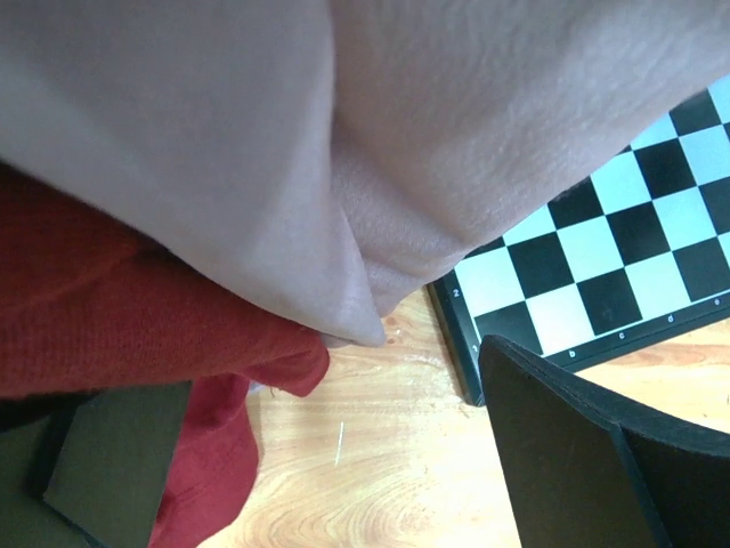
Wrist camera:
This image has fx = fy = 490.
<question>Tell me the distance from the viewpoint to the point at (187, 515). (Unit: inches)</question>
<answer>The depth of the point at (187, 515) is 9.1 inches.</answer>
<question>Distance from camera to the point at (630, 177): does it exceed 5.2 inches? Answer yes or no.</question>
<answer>Yes.</answer>
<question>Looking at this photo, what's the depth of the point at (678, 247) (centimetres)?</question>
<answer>Looking through the camera, the point at (678, 247) is about 29.6 centimetres away.</answer>
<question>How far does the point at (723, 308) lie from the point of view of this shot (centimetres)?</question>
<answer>The distance from the camera to the point at (723, 308) is 29.5 centimetres.</answer>
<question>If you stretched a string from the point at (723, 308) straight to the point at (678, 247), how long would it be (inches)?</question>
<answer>The distance from the point at (723, 308) to the point at (678, 247) is 1.7 inches.</answer>
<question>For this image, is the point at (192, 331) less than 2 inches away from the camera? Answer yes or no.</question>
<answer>No.</answer>
